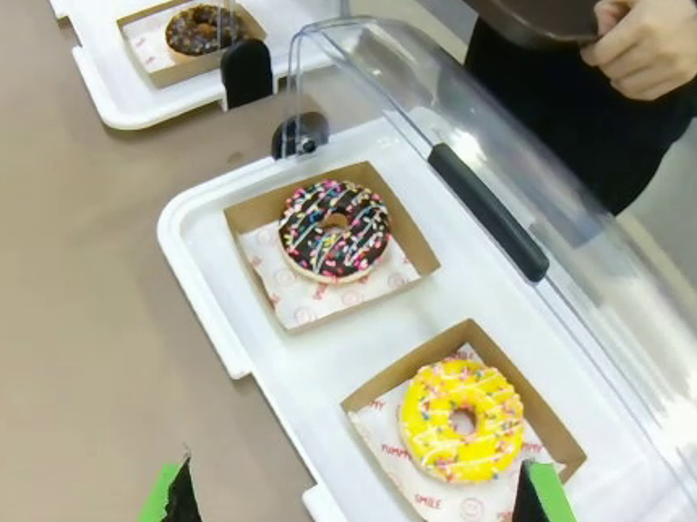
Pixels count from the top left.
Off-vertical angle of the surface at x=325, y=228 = 82 deg
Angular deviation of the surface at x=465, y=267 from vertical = 89 deg
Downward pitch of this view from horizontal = 57 deg
